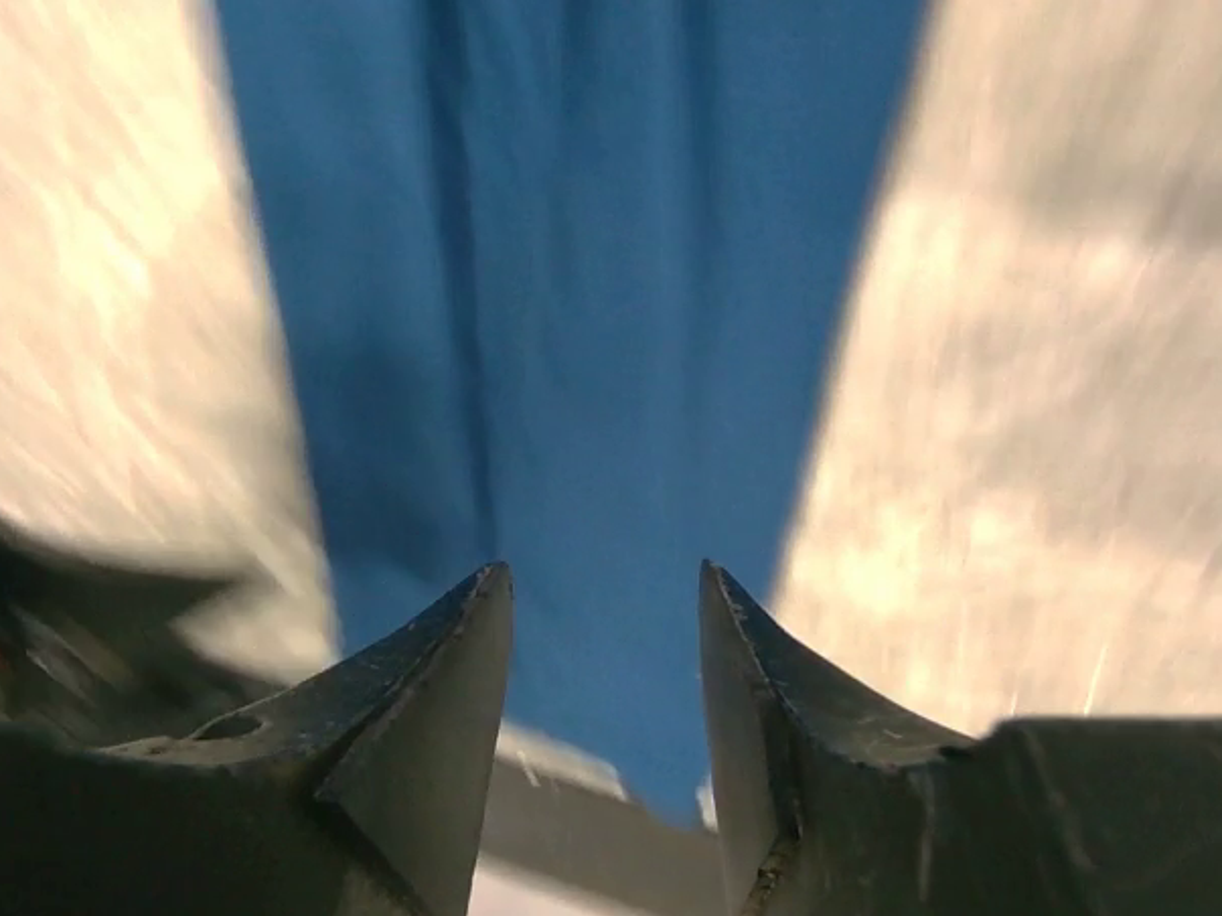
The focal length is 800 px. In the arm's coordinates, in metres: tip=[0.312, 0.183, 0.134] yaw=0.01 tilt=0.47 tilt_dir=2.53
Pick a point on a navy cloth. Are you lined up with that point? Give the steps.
Navy cloth: pixel (562, 227)
Where the gripper would land: (767, 337)
Error right in the image ≈ -0.065 m
Error up in the image ≈ 0.027 m
Image right, in the arm's axes = (cos(yaw), sin(yaw)) = (cos(0.01), sin(0.01)) = (1.000, 0.010)
Image up, in the arm's axes = (-sin(yaw), cos(yaw)) = (-0.010, 1.000)
Move = error right · image right + error up · image up = -0.065 · (1.000, 0.010) + 0.027 · (-0.010, 1.000) = (-0.065, 0.026) m
Target = tip + move = (0.312, 0.183) + (-0.065, 0.026) = (0.247, 0.209) m
Distance to move = √((-0.065)² + 0.026²) = 0.070 m
Lined up (within 0.02 m)? 0.070 ≥ 0.02, so no
